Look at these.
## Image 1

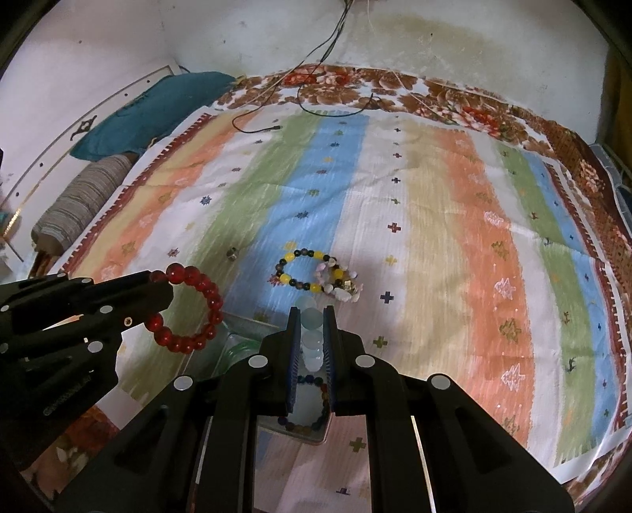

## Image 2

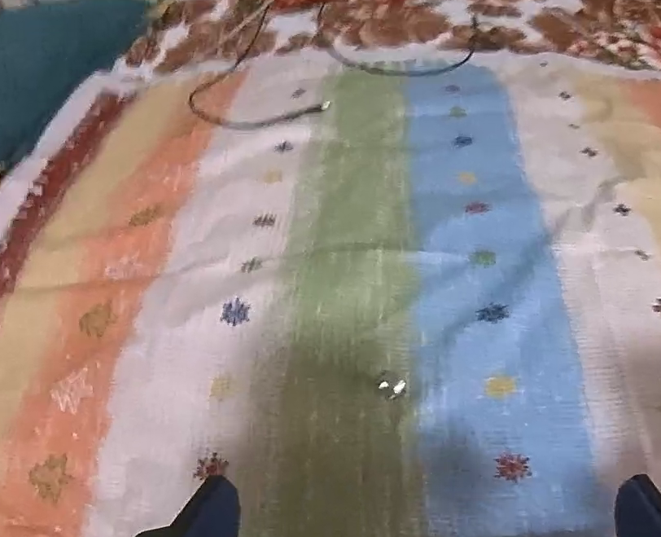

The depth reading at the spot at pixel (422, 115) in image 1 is 0.601 meters.
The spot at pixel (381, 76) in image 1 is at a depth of 0.694 meters.
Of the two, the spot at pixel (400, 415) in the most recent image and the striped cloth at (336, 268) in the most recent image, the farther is the striped cloth at (336, 268) in the most recent image.
